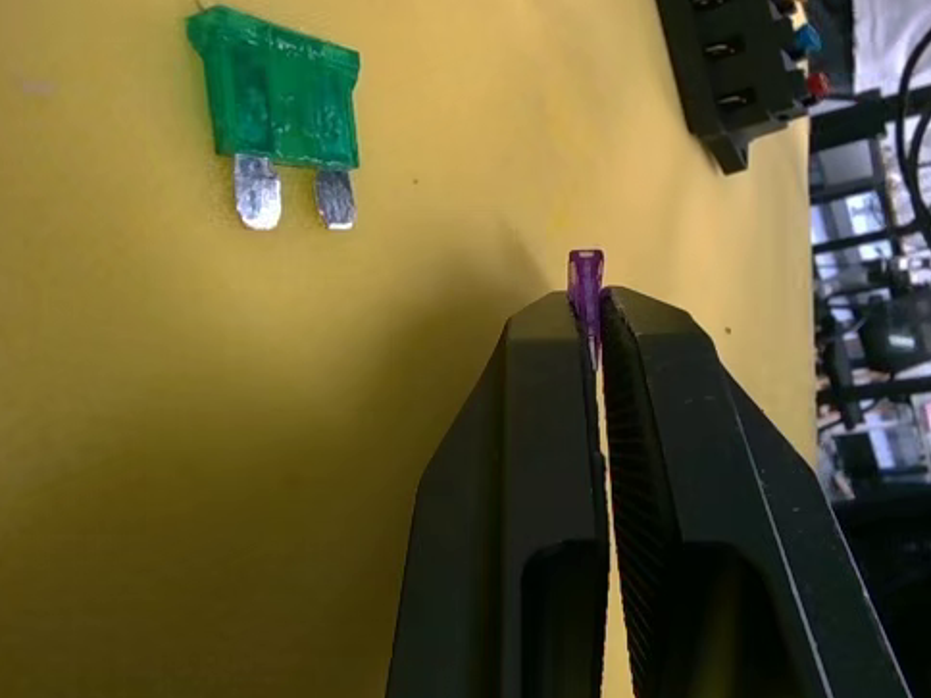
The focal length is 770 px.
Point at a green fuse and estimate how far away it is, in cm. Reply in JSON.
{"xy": [281, 83], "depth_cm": 8.3}
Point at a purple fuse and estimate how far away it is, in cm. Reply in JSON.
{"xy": [585, 266], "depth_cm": 9.9}
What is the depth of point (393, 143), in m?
0.101
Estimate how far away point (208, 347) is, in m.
0.072
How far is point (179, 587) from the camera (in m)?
0.065
